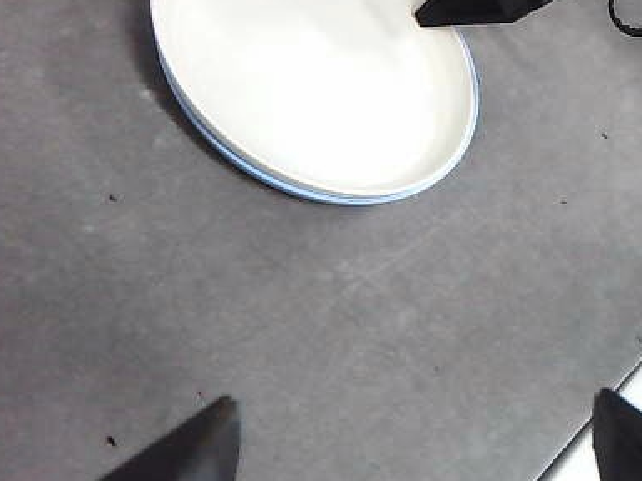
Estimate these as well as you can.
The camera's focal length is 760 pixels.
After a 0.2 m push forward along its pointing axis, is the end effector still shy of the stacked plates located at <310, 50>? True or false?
True
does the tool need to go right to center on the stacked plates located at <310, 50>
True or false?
False
